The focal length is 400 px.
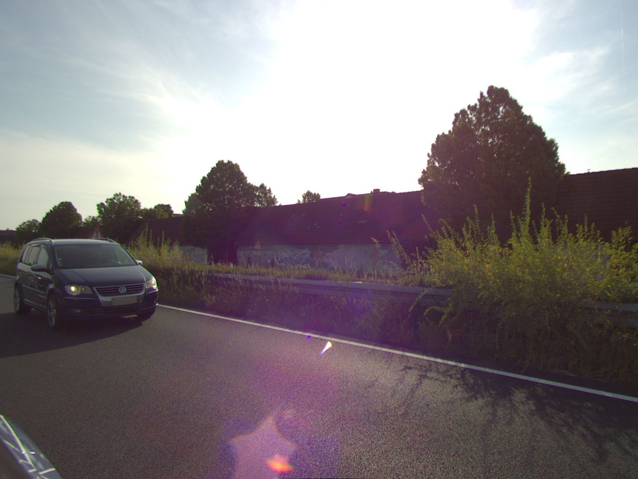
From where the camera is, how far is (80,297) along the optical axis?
340 inches

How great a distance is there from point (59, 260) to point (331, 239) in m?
24.6

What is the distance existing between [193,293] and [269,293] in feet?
7.49

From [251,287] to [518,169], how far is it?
1630 cm

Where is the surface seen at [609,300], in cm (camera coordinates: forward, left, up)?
(497, -371, -76)

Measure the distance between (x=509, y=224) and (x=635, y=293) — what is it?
19.3 metres

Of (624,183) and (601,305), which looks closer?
(601,305)

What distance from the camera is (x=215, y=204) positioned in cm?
4210

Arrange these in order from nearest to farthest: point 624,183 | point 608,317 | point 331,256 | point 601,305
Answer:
point 608,317 < point 601,305 < point 624,183 < point 331,256

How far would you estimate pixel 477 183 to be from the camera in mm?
21526

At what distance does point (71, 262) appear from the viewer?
1031 centimetres

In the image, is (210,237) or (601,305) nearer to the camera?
(601,305)

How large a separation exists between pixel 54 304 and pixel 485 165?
65.5 ft

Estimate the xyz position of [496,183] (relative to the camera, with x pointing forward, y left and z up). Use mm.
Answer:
(20710, -9342, 2898)

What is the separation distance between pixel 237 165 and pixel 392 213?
73.5 feet

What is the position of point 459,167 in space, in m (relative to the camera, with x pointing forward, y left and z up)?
(22.19, -7.91, 3.94)

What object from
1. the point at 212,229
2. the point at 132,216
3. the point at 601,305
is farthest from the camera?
the point at 132,216

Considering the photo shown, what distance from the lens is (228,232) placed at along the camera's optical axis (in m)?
42.7

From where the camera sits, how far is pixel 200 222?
139 feet

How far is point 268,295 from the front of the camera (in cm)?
941

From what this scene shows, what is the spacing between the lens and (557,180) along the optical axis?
73.6 ft

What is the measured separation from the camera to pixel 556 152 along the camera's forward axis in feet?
71.5
